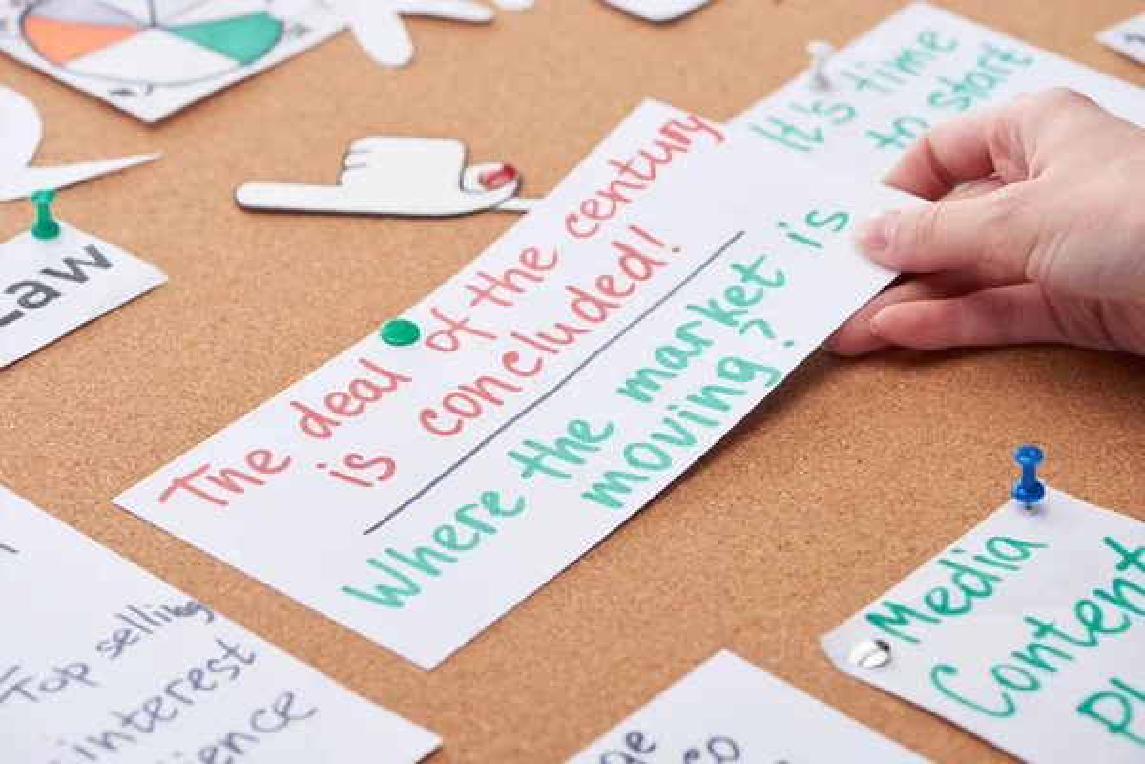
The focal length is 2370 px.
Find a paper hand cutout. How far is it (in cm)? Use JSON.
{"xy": [399, 182], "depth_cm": 82.7}
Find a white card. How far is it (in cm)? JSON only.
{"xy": [535, 384], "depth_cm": 73.1}
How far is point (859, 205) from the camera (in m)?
0.782
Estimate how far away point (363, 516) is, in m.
0.686
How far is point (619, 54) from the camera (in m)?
0.905
